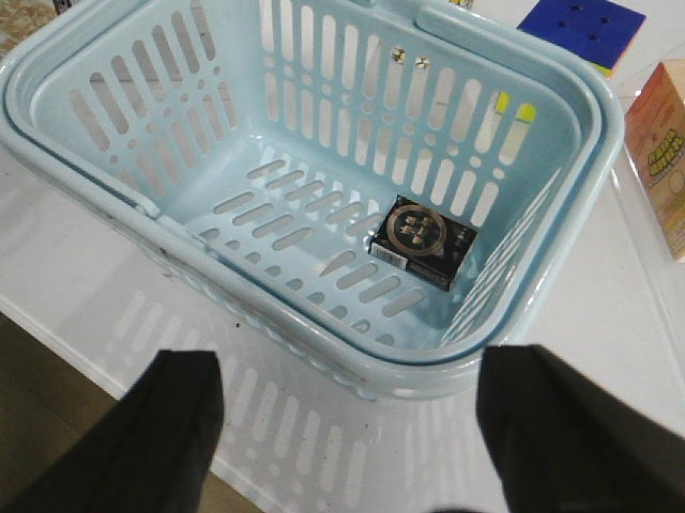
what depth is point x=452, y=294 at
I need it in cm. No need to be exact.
43 cm from the camera.
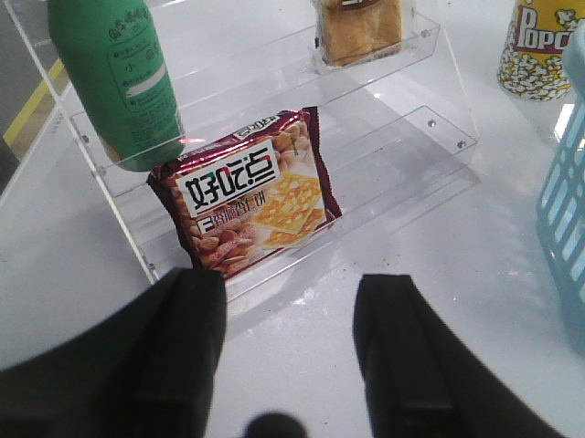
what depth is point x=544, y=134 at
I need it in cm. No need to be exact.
52 cm from the camera.
